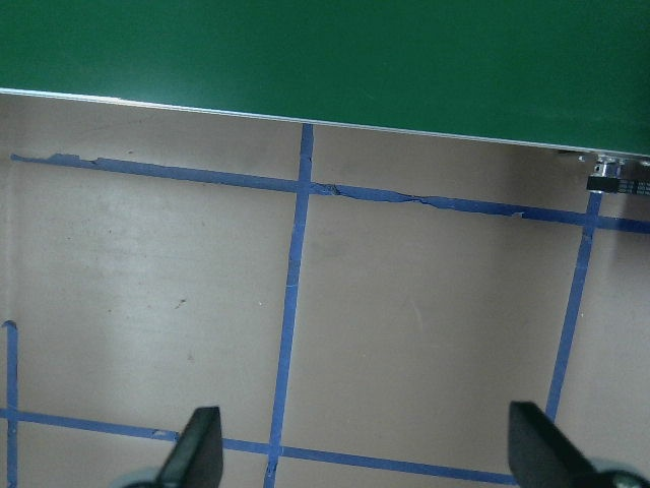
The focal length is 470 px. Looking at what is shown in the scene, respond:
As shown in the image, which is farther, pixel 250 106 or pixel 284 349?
pixel 284 349

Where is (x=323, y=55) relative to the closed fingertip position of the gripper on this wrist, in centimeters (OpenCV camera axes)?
(-1.4, -18.1, 15.0)

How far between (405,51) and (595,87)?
0.12 metres

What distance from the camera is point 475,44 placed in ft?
1.00

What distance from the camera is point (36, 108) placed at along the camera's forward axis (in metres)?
0.39

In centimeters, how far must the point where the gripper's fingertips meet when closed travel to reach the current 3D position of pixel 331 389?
26.8

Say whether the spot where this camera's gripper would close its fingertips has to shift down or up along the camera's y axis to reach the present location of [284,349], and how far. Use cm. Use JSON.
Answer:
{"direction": "down", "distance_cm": 3.5}

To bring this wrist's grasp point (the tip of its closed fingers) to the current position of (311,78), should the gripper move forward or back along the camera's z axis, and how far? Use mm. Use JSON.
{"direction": "forward", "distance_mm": 152}

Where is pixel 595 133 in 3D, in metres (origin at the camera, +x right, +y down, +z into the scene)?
(0.175, -0.072, 0.307)

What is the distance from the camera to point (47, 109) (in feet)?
1.28

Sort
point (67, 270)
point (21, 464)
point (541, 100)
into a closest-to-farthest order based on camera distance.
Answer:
point (541, 100) → point (67, 270) → point (21, 464)

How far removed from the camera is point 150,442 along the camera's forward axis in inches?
17.09

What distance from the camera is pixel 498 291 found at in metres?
0.40

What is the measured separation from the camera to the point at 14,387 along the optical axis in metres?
0.43

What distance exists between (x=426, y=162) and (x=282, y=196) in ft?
0.40

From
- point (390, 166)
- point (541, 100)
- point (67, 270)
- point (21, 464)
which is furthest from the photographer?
point (21, 464)

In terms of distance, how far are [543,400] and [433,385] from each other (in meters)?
0.10

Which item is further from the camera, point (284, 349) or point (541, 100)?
point (284, 349)

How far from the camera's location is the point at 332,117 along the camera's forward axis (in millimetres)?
313

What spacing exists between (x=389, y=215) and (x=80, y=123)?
26.7 cm

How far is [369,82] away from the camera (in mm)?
310

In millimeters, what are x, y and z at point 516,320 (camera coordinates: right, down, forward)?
(161, 65, 402)

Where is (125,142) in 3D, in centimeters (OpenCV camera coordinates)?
(-16.8, -8.4, 39.3)

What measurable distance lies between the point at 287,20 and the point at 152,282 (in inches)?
9.50

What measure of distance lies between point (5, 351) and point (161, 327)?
14.8 centimetres

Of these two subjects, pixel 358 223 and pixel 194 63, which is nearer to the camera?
pixel 194 63

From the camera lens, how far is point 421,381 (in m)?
0.41
